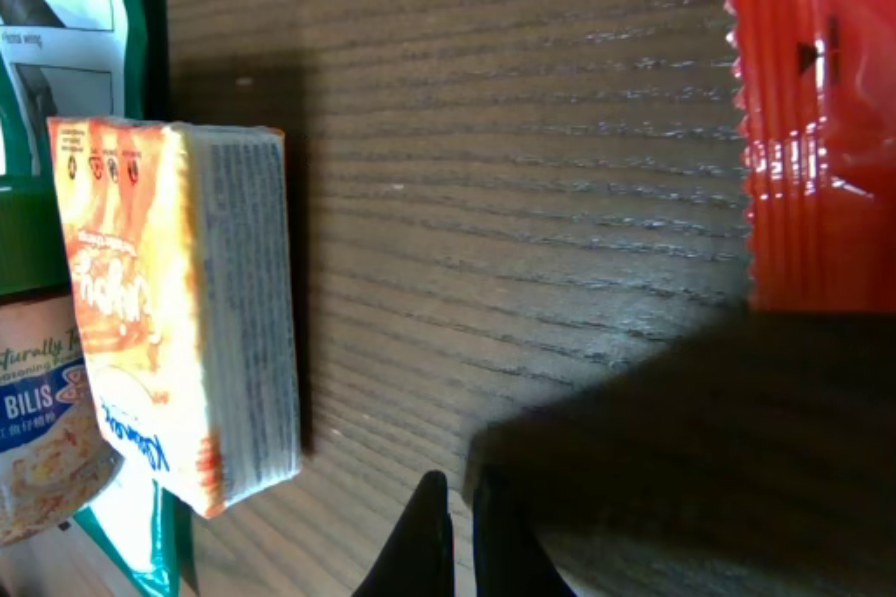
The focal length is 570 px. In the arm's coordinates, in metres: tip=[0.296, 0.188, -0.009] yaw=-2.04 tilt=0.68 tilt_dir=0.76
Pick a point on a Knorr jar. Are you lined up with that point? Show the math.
Knorr jar: at (7, 454)
Where the gripper would land if lowered straight down: (476, 502)
Error right in the picture ≈ -0.101 m
Error up in the picture ≈ -0.005 m (as if seen from straight overhead; perspective puts the point's pixel above the landing spot)
Picture right, in the arm's axes = (cos(yaw), sin(yaw)) = (cos(-2.04), sin(-2.04)) = (-0.452, -0.892)
Picture up, in the arm's axes = (-sin(yaw), cos(yaw)) = (0.892, -0.452)
Move = error right × picture right + error up × picture up = -0.101 × (-0.452, -0.892) + (-0.005) × (0.892, -0.452) = (0.041, 0.092) m
Target = tip + move = (0.296, 0.188) + (0.041, 0.092) = (0.337, 0.280) m
Length of the move = √(0.041² + 0.092²) = 0.101 m
Lined up (within 0.02 m)? 0.101 ≥ 0.02, so no
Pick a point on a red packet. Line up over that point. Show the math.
Red packet: at (875, 98)
Where the gripper would land if lowered straight down: (476, 502)
Error right in the picture ≈ 0.050 m
Error up in the picture ≈ 0.062 m
Picture right, in the arm's axes = (cos(yaw), sin(yaw)) = (cos(-2.04), sin(-2.04)) = (-0.452, -0.892)
Picture up, in the arm's axes = (-sin(yaw), cos(yaw)) = (0.892, -0.452)
Move = error right × picture right + error up × picture up = 0.050 × (-0.452, -0.892) + 0.062 × (0.892, -0.452) = (0.033, -0.073) m
Target = tip + move = (0.296, 0.188) + (0.033, -0.073) = (0.329, 0.115) m
Length of the move = √(0.033² + (-0.073)²) = 0.080 m
Already lined up (within 0.02 m)? 0.080 ≥ 0.02, so no
